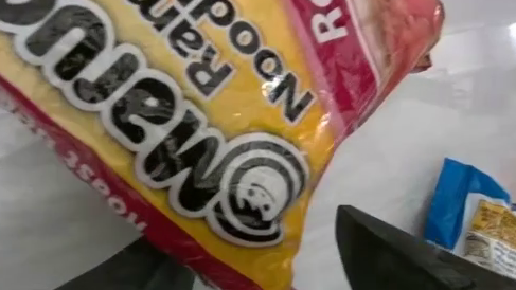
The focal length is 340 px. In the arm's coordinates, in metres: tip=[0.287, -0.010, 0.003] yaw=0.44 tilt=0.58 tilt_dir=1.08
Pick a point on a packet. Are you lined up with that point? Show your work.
Packet: at (193, 78)
Going straight down, the gripper lands at: (257, 220)
Error right in the picture ≈ -0.038 m
Error up in the picture ≈ 0.034 m
Picture right, in the arm's axes = (cos(yaw), sin(yaw)) = (cos(0.44), sin(0.44)) = (0.905, 0.426)
Picture up, in the arm's axes = (-sin(yaw), cos(yaw)) = (-0.426, 0.905)
Move = error right · picture right + error up · picture up = -0.038 · (0.905, 0.426) + 0.034 · (-0.426, 0.905) = (-0.049, 0.015) m
Goal = tip + move = (0.287, -0.010) + (-0.049, 0.015) = (0.238, 0.005) m
Length of the move = √((-0.049)² + 0.015²) = 0.051 m
Lined up (within 0.02 m)? 0.051 ≥ 0.02, so no
